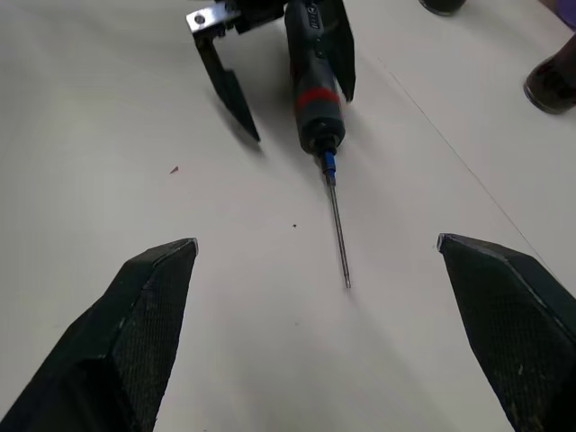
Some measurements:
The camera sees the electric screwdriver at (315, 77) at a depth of 10.3 inches.
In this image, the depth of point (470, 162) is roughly 13.0 inches.
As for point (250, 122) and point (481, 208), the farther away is point (481, 208).
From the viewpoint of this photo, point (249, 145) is 10.8 inches away.
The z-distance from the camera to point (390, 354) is 8.5 inches.
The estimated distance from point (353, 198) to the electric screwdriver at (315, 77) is 3.7 inches.
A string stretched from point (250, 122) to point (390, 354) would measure 7.1 inches.
